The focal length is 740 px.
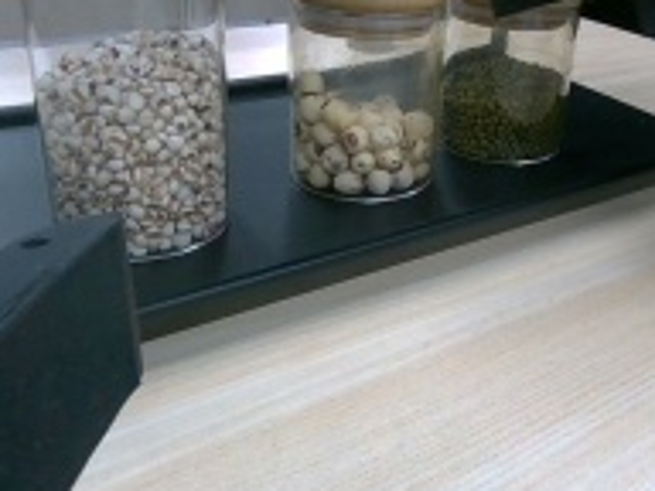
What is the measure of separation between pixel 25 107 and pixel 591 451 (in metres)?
0.333

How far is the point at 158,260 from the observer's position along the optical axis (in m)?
0.283

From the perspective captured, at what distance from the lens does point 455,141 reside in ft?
1.233

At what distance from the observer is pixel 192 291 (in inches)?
10.06

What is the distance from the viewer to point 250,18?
80.02 inches

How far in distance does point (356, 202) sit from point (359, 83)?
2.12 inches

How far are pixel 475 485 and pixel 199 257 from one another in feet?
0.447

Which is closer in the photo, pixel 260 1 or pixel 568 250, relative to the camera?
pixel 568 250

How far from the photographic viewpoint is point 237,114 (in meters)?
0.421

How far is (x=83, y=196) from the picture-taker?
0.268m

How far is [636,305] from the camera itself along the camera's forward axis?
275 mm

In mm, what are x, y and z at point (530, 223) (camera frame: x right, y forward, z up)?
(94, 334, 10)

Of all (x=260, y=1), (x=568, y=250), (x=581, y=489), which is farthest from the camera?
(x=260, y=1)

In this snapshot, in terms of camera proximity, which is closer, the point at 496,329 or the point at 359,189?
the point at 496,329

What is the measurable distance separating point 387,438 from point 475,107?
19.8 centimetres

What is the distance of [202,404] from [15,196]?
0.156 meters

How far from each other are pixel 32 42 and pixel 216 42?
0.192ft

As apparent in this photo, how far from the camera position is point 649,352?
248 mm

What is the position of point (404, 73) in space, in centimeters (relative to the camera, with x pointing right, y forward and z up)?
(3.3, 30.8, 7.3)

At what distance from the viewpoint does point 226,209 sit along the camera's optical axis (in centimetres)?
30.8

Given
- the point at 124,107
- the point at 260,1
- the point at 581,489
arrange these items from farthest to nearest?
1. the point at 260,1
2. the point at 124,107
3. the point at 581,489

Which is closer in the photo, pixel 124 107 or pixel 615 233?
pixel 124 107

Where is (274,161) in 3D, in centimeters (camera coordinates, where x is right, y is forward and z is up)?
(-2.5, 36.6, 4.1)
